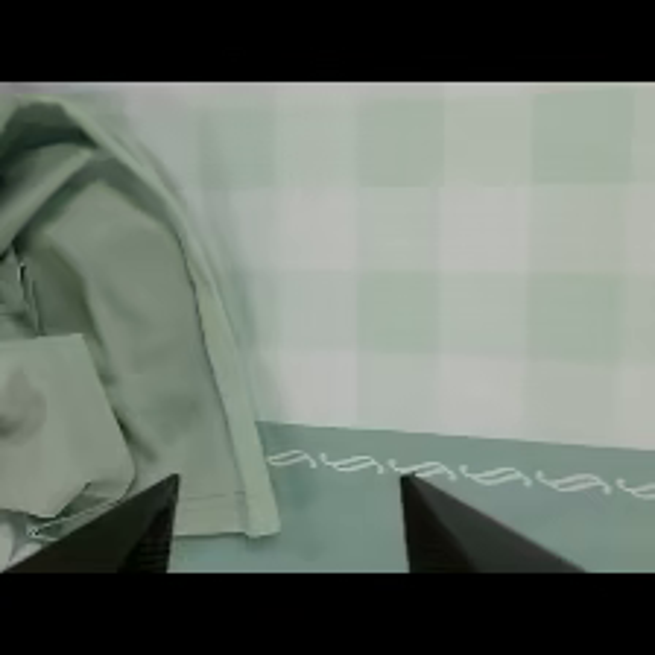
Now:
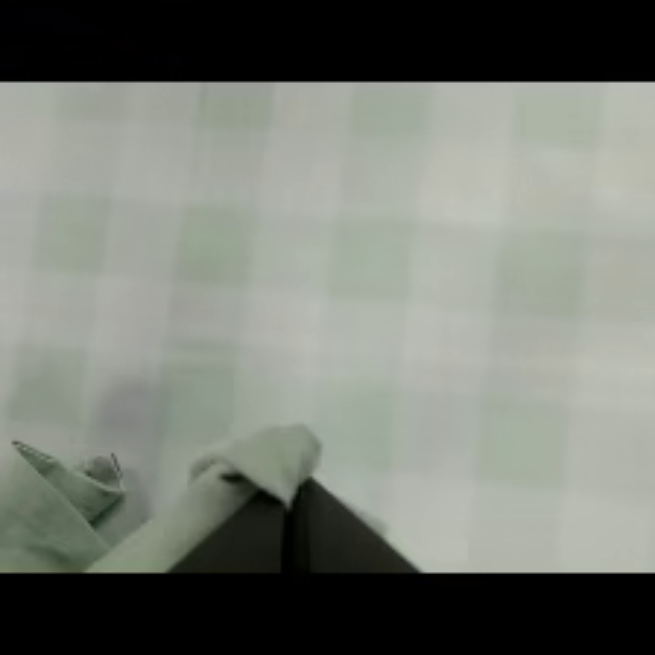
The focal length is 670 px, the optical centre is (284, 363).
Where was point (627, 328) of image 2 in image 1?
out of view
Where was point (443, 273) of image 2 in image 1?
out of view
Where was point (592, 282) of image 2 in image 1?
out of view
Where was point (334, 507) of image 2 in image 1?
on the gripper
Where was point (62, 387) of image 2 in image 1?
out of view
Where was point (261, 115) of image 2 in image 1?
out of view
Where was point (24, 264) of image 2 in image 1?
out of view
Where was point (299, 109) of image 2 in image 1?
out of view
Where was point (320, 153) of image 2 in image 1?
out of view
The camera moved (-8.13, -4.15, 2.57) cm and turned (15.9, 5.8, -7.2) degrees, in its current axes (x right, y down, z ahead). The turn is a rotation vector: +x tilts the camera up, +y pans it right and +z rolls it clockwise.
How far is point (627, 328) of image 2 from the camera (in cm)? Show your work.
Match in image 1: out of view, so can't triangulate
Estimated depth ~ 31.0 cm
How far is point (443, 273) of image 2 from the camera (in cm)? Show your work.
Match in image 1: out of view, so can't triangulate
Estimated depth ~ 32.6 cm
